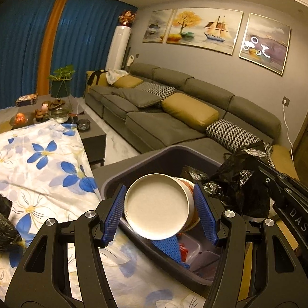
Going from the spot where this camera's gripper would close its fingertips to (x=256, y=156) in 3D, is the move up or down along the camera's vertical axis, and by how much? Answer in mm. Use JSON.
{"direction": "up", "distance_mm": 29}

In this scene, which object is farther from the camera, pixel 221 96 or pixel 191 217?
pixel 221 96

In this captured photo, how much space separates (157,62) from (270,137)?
2172mm

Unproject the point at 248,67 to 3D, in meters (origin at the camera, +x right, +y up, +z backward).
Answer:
(1.151, 1.064, -1.237)

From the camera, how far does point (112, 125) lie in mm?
1740

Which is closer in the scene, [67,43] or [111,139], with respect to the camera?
[111,139]

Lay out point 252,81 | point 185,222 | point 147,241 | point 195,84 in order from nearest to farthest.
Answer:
1. point 185,222
2. point 147,241
3. point 252,81
4. point 195,84

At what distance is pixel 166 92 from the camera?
1704 mm

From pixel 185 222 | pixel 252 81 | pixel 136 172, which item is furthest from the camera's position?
pixel 252 81

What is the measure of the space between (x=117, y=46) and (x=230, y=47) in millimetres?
2237

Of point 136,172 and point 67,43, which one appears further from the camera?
point 67,43

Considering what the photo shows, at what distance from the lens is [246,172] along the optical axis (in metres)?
0.12

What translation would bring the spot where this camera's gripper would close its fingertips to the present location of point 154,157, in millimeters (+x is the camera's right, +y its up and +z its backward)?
(-5, 25, -164)

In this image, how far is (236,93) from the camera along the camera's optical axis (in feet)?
4.81

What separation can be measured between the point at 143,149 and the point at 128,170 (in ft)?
3.68

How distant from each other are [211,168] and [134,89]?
178.0 centimetres

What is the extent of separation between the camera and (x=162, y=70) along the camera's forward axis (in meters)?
2.00

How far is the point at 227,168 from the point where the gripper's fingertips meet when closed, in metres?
0.08

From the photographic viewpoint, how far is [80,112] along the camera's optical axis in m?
1.10

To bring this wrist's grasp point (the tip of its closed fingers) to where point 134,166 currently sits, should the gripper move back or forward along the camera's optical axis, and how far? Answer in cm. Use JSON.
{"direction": "forward", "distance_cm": 13.1}

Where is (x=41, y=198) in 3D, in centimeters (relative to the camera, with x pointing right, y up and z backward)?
(-20.1, -8.0, -19.2)

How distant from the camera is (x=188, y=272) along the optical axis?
0.376ft

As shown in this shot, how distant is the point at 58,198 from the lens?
206 millimetres

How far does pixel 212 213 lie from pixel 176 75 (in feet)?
6.94

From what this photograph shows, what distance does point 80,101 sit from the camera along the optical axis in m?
2.52

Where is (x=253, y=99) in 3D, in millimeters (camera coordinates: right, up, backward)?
(1179, 645, -1339)

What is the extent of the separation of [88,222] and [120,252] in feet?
0.48
